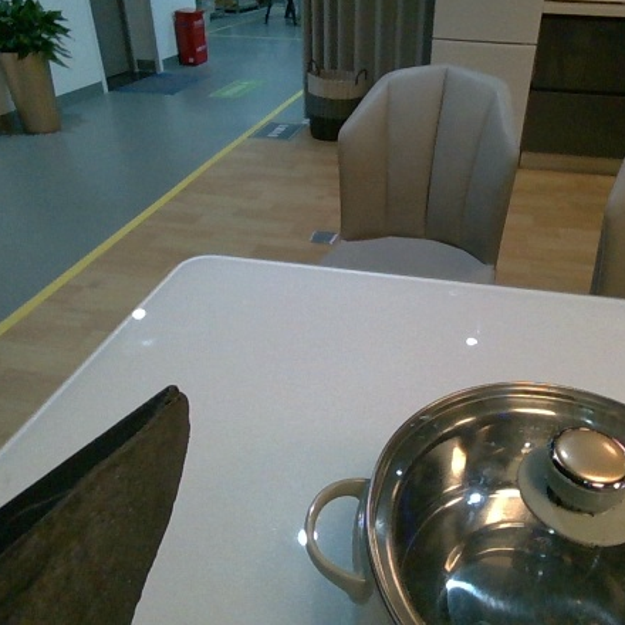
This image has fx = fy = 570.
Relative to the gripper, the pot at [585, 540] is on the right.
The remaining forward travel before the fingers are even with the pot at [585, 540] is 11.0 cm.
